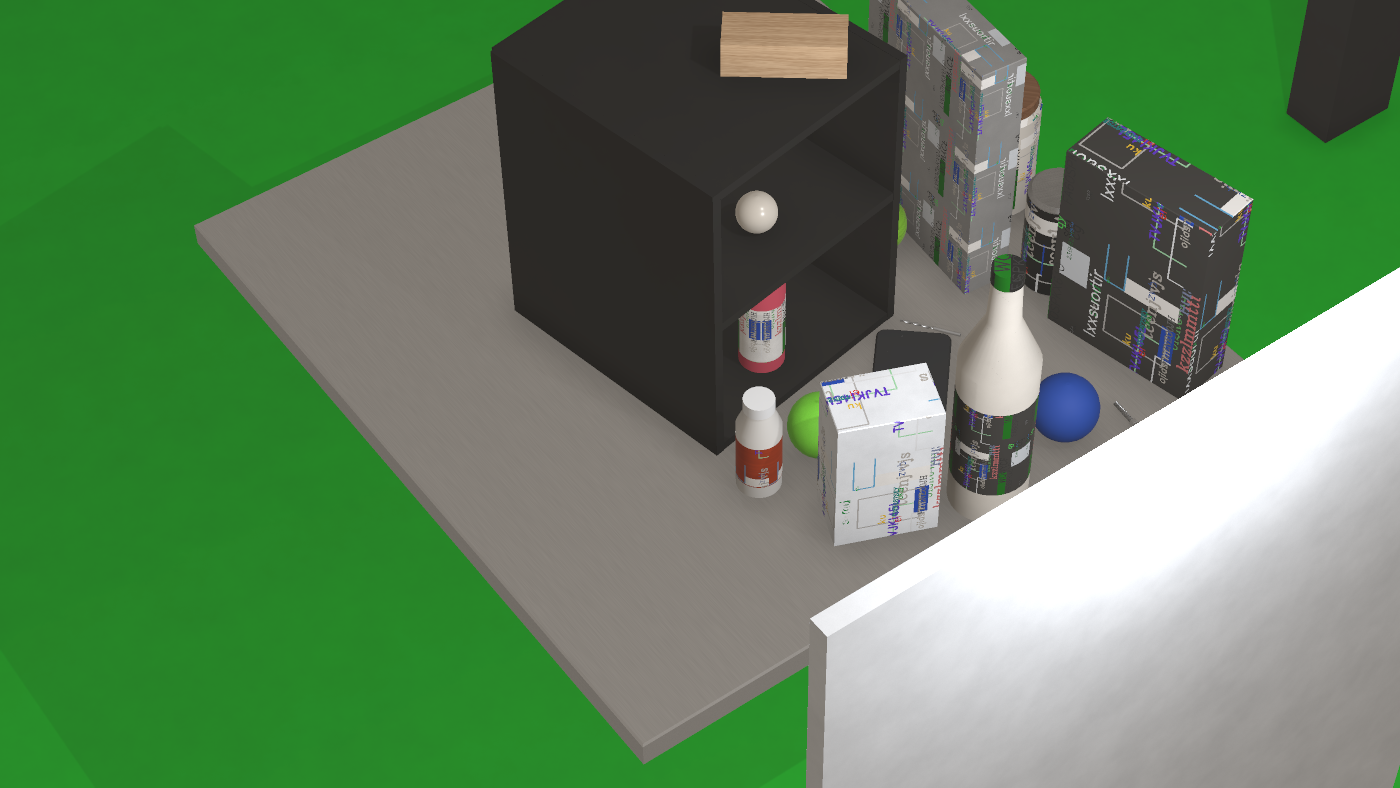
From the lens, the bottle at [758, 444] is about 252 cm away.
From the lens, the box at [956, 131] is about 262 cm away.
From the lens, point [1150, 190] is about 252 cm away.
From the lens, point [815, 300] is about 273 cm away.
